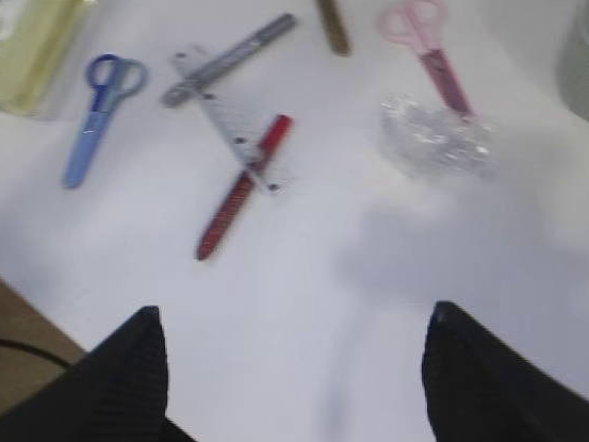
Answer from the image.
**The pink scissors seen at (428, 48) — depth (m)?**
0.422 m

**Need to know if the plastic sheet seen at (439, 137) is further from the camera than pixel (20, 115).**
no

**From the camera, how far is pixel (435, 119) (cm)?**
40.2 cm

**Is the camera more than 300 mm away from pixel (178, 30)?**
yes

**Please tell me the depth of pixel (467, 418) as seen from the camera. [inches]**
3.8 in

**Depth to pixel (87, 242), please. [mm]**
427 mm

